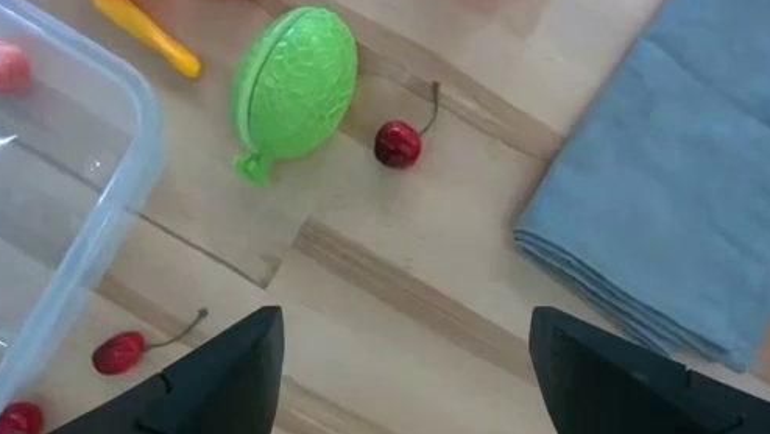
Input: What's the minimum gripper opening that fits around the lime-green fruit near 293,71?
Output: 5.4 centimetres
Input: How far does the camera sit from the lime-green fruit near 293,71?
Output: 21.4 centimetres
